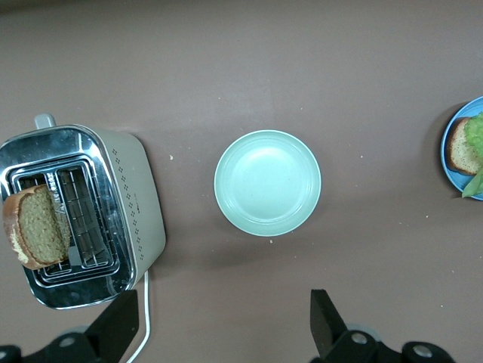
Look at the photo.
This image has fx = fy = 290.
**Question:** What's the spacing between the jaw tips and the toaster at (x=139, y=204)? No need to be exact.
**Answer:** 33 centimeters.

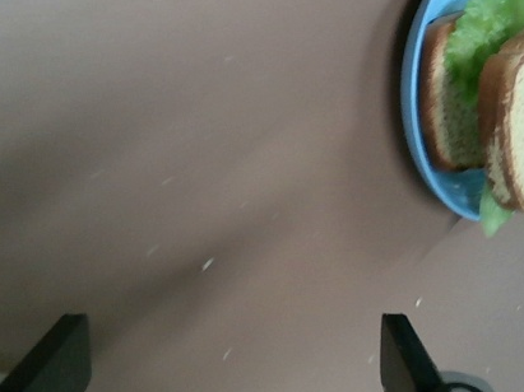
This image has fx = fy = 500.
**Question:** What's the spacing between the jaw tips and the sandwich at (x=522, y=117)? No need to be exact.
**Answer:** 21 centimeters.

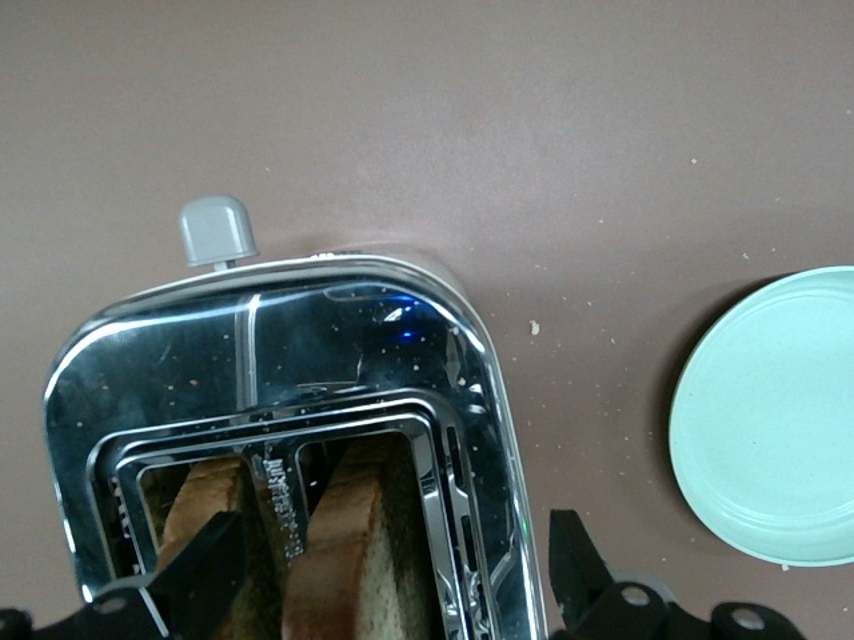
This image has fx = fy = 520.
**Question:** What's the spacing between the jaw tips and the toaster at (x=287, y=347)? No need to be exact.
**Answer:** 7 centimeters.

